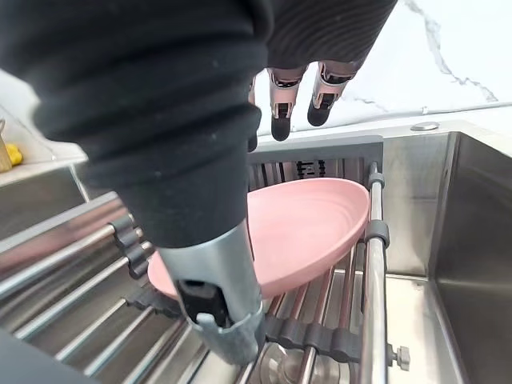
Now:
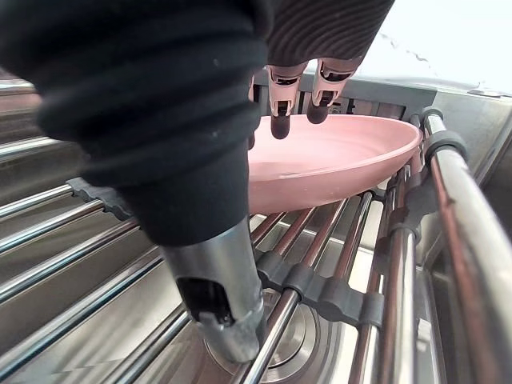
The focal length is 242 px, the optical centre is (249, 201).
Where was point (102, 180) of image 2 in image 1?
on the gripper
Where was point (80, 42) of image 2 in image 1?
on the gripper
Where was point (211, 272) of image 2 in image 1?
moved
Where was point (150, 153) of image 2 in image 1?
on the gripper
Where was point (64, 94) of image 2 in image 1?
on the gripper
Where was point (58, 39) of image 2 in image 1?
on the gripper
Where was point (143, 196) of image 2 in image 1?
on the gripper
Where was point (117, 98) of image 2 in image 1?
on the gripper
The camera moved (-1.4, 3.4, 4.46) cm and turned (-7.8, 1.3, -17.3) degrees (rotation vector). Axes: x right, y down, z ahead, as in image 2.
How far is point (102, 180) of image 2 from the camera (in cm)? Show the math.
Match in image 1: it moves with the camera, so can't triangulate
Depth ≈ 4.3 cm
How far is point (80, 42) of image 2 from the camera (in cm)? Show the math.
Match in image 1: it moves with the camera, so can't triangulate
Depth ≈ 3.3 cm
